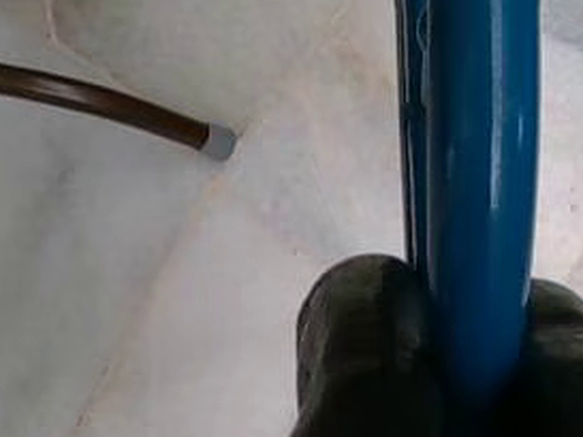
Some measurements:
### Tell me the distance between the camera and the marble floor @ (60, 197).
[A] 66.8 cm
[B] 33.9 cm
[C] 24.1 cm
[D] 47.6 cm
A

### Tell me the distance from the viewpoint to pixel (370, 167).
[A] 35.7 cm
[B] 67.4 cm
B

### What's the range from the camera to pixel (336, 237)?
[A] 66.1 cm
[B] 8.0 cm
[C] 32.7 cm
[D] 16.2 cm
A

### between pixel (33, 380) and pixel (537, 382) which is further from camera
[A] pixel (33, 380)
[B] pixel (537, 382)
A

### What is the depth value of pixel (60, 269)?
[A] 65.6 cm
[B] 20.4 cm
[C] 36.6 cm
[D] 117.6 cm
A

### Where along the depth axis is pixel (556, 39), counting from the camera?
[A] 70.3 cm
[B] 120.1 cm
A

